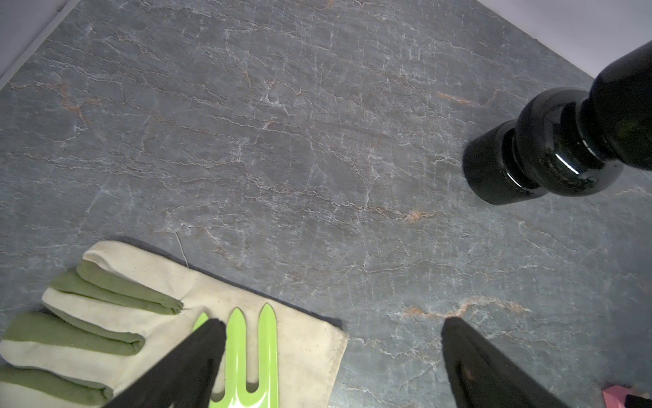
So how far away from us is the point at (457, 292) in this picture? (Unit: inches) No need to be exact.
10in from the camera.

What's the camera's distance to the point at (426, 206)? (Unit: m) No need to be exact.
That's 0.28m.

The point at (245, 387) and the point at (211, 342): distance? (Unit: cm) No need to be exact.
approx 14cm

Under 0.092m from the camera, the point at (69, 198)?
No

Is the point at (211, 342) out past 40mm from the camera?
Yes

